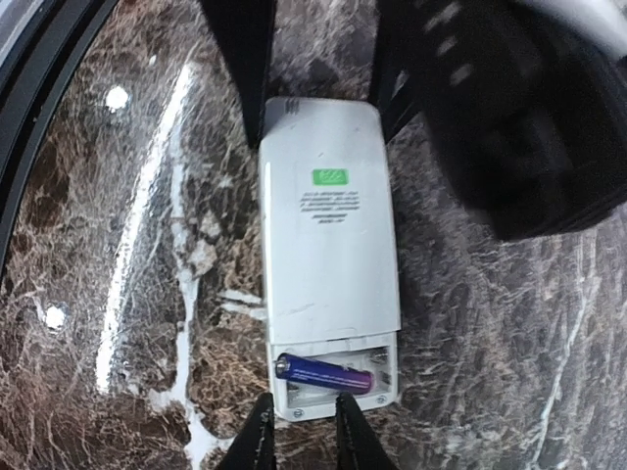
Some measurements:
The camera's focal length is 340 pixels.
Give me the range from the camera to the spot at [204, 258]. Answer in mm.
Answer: 137 millimetres.
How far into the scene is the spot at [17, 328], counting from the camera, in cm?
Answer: 11.3 centimetres.
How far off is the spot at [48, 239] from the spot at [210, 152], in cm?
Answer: 8.6 centimetres.
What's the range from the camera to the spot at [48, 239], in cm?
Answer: 12.2 centimetres.
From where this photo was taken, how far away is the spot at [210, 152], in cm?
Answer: 14.3 centimetres.
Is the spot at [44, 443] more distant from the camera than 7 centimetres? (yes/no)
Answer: Yes.
